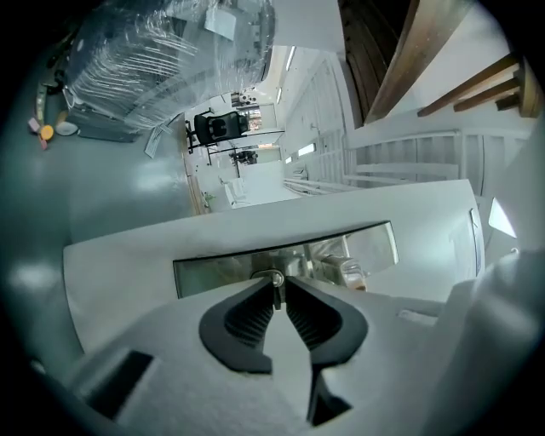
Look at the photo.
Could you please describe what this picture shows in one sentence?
A sideways fisheye view from a gripper shows its black fingers in front of a white panel with a long narrow window, with a room, a black chair and a large plastic-wrapped object beyond.
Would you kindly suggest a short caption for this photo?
Gripper facing a white windowed panel
From the camera, how far is the black office chair seen at (216, 127) in centimeters?
187.3
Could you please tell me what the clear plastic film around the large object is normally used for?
Wrapping and protecting items
Of pixel (230, 304) and pixel (392, 226), which lies nearer to the camera?
pixel (230, 304)
